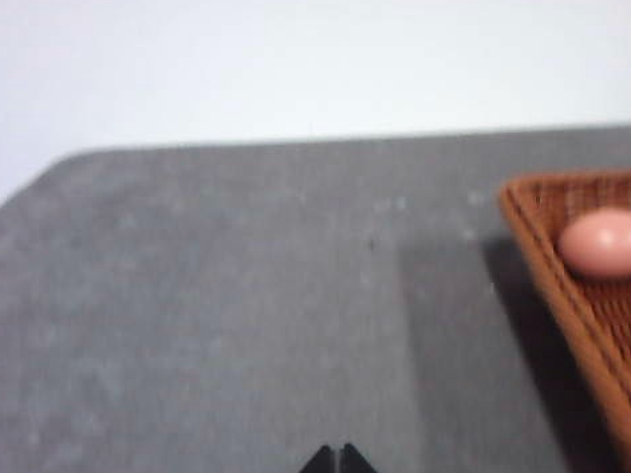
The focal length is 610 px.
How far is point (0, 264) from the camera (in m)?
0.466
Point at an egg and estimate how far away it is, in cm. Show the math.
Location: (612, 241)
Edges: (609, 208), (609, 279)
Size in pixels = 279 - 208 = 71 px
Real size ≈ 4.4 cm
Distance = focal length · real size / size in pixels = 610 · 4.4 / 71 = 37.8 cm
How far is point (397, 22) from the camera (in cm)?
63.6
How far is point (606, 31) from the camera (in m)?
0.640
